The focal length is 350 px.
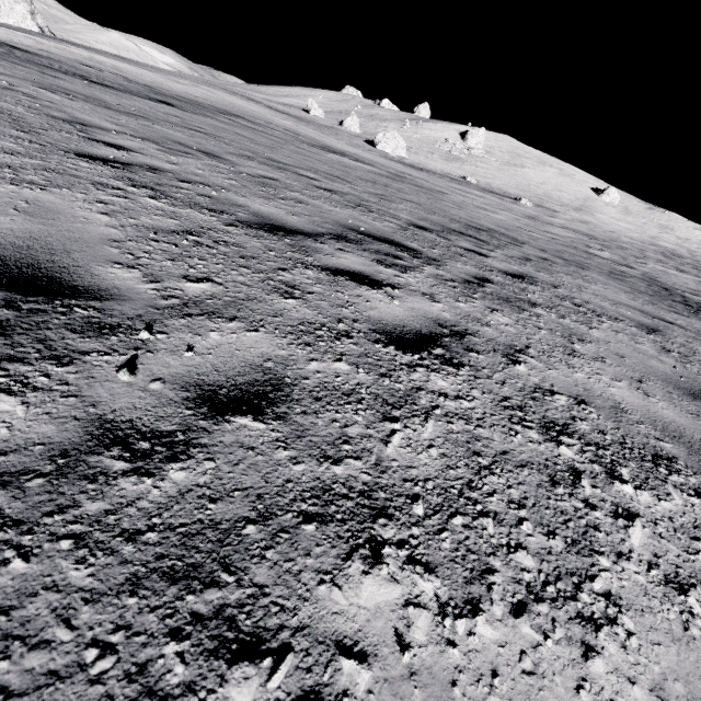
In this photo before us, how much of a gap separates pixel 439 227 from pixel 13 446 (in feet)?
26.2

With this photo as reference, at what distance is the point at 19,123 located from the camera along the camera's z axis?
4207 millimetres

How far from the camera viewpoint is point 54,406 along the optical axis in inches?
45.5

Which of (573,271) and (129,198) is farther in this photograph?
(573,271)

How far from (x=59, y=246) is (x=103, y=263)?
0.91 feet

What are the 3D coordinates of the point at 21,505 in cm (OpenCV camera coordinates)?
(-84, 39, 89)

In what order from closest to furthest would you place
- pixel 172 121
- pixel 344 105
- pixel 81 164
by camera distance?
pixel 81 164, pixel 172 121, pixel 344 105

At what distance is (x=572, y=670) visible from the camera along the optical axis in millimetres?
962

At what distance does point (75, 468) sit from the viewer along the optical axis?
101 centimetres

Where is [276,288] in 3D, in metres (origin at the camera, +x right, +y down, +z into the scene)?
(-0.52, -0.44, 2.47)

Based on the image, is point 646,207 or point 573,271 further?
point 646,207

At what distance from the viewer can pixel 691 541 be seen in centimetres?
157

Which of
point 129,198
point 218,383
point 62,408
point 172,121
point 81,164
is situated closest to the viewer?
point 62,408

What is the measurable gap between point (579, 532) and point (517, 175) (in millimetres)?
64053

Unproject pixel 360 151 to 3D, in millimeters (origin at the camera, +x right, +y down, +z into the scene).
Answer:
(775, -14800, 26094)

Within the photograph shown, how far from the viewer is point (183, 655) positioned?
751mm

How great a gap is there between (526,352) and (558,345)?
650mm

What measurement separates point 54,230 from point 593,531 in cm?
329

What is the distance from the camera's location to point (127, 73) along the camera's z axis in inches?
752

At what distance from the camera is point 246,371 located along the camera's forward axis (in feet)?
5.28

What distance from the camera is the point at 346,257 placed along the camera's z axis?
361 cm

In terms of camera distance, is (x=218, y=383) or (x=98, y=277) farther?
(x=98, y=277)

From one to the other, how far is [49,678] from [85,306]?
145 centimetres
